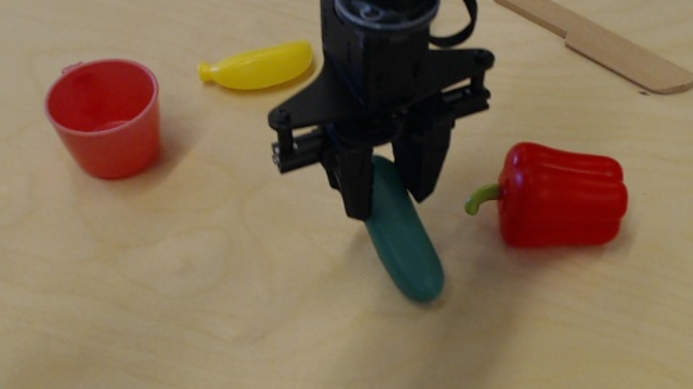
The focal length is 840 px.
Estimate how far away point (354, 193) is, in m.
0.37
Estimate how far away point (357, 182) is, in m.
0.36
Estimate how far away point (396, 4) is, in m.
0.31
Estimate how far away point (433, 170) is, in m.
0.38
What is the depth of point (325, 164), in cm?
38.4
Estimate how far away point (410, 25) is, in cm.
30.9
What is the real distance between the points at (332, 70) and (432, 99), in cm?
4.5
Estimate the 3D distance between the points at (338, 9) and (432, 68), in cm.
6.0
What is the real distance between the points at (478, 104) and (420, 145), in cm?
3.3
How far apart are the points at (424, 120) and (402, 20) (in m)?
0.07
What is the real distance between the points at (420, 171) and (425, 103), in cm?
3.5
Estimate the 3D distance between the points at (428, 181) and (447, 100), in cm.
4.2
